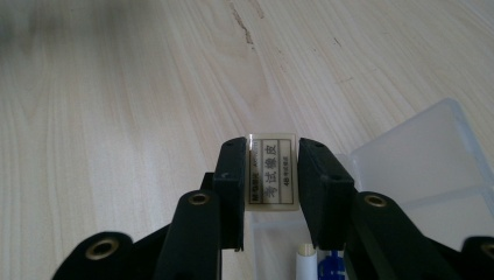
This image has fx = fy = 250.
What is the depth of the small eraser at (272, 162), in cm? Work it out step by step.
Real size ~ 2.9 cm
Edges: (272, 133), (272, 210)
Size in the image = 210 - 133 = 77 px
Distance from the camera = focal length * real size / size in the image = 250 * 2.9 / 77 = 9.4 cm
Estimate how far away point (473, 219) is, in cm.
10.5
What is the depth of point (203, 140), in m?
0.198
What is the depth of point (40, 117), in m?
0.201
